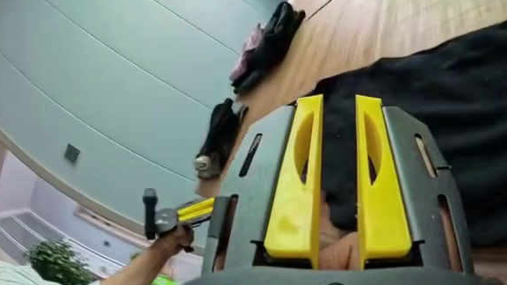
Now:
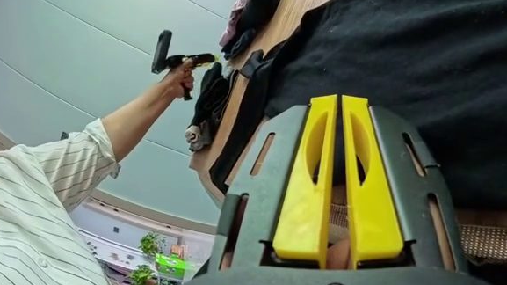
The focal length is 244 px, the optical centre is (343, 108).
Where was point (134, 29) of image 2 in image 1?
[145, 52]
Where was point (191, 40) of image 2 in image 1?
[200, 68]
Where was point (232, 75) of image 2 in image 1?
[242, 111]
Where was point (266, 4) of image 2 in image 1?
[276, 47]
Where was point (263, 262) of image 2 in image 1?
on the gripper
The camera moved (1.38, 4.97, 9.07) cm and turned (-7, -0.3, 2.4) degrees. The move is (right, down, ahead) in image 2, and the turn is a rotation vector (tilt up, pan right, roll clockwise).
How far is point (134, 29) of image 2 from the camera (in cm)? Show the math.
Match in image 1: (145, 52)
Lens distortion: too large to triangulate
Estimated depth ≈ 152.7 cm
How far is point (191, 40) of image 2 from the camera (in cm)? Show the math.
Match in image 1: (200, 68)
Lens distortion: too large to triangulate
Estimated depth ≈ 185.8 cm
